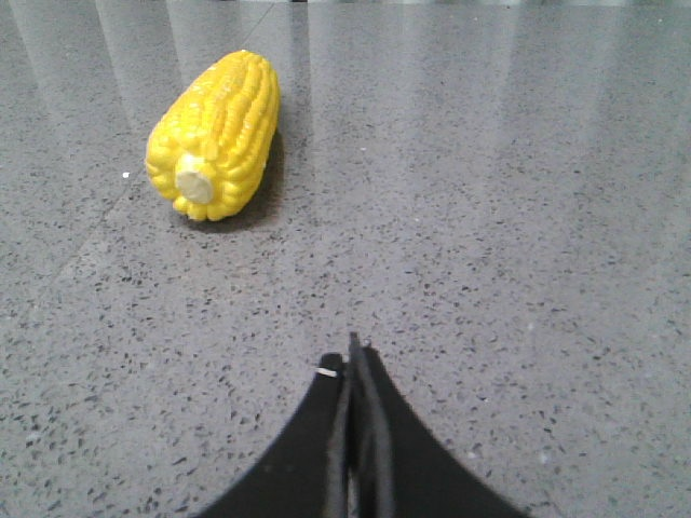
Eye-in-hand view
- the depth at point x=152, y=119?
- Maybe 13.8 inches.
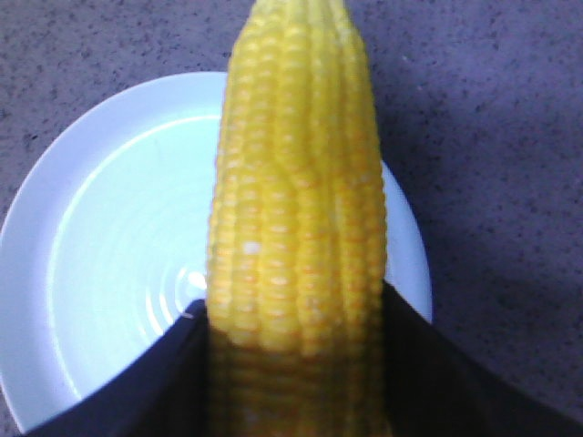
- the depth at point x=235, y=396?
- Maybe 3.8 inches.
